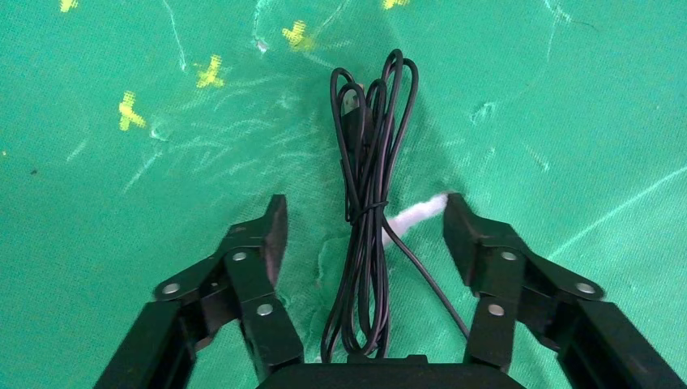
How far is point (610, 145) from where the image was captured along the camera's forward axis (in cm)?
18.1

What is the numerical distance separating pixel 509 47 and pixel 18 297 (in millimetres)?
265

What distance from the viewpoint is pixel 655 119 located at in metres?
0.179

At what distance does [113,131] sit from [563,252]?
0.227m

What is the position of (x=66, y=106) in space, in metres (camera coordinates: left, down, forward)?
(0.132, -0.043, 0.165)

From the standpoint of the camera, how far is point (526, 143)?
17.8 centimetres

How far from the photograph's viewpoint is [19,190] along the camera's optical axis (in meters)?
0.162

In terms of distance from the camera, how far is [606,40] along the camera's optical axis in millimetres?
181

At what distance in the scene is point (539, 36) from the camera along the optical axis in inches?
7.16

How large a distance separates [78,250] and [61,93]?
2.94 inches

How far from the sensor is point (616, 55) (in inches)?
7.13

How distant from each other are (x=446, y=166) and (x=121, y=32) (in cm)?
17.1

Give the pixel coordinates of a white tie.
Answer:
[413, 215]

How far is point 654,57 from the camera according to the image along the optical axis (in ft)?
0.592

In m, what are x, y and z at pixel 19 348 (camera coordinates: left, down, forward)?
(0.148, 0.068, 0.159)
